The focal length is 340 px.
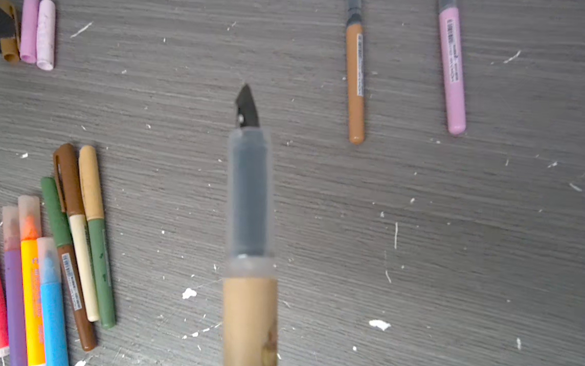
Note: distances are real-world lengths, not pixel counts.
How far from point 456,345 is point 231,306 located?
0.703 ft

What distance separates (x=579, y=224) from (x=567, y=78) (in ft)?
0.29

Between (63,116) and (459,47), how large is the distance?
314mm

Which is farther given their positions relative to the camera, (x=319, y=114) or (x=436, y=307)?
(x=319, y=114)

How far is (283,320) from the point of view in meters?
0.23

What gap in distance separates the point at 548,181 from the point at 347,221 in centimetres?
12.6

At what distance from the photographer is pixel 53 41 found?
297mm

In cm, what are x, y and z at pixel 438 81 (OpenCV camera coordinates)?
(9.9, -6.4, 26.3)

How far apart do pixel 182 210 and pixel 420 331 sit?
7.31 inches

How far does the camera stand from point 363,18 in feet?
0.92

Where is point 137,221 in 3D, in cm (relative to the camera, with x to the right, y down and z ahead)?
(-12.4, 2.9, 25.9)

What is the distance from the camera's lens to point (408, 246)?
9.41 inches

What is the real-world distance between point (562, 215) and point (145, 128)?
29.8 cm

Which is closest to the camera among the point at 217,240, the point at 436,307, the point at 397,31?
the point at 436,307

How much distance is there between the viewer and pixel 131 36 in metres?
0.30

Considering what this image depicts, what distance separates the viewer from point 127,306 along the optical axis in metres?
0.24

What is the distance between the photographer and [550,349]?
0.22 meters

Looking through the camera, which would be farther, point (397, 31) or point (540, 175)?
point (397, 31)

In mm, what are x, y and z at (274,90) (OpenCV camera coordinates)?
(-16, -64, 273)

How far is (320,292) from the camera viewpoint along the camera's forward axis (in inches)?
9.33

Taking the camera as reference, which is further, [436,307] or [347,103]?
[347,103]

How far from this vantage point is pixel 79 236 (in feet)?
0.82

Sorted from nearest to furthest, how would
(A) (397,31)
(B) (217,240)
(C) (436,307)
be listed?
1. (C) (436,307)
2. (B) (217,240)
3. (A) (397,31)
